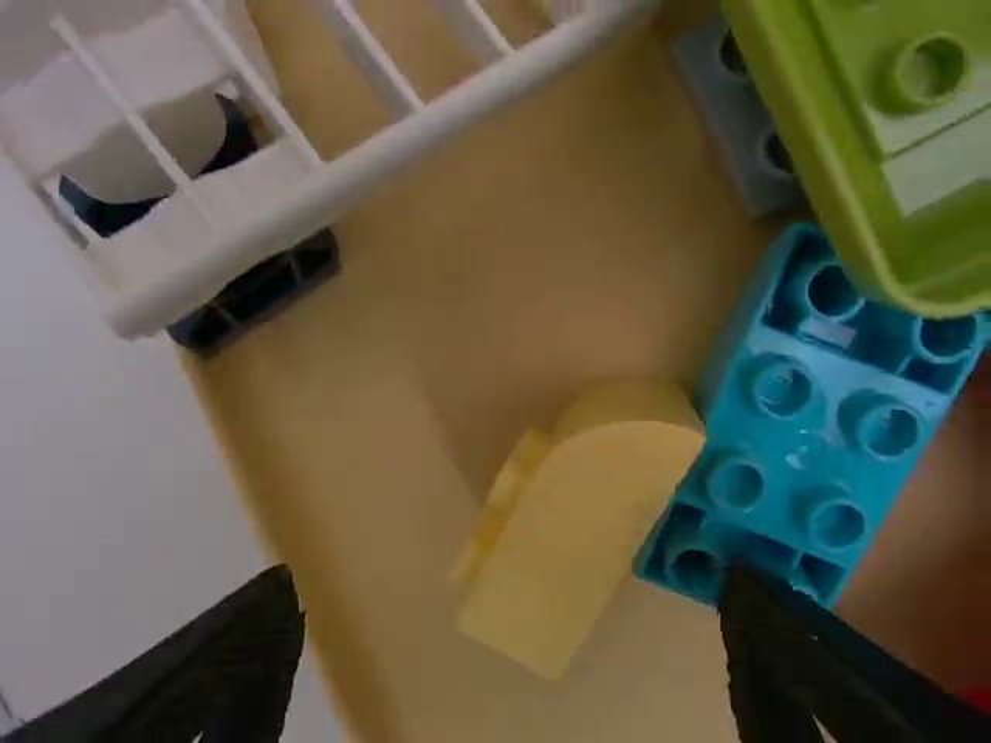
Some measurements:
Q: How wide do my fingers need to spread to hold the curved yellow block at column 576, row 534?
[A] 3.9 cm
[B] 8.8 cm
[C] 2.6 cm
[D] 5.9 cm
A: [C] 2.6 cm
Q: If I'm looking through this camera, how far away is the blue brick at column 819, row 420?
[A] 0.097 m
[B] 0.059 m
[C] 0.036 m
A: [A] 0.097 m
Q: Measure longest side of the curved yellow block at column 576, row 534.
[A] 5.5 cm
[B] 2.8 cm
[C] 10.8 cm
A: [A] 5.5 cm
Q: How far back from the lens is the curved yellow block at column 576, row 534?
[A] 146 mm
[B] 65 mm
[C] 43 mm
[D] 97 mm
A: [D] 97 mm
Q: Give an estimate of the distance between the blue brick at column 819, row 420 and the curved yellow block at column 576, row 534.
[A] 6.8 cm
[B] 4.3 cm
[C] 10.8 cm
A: [B] 4.3 cm
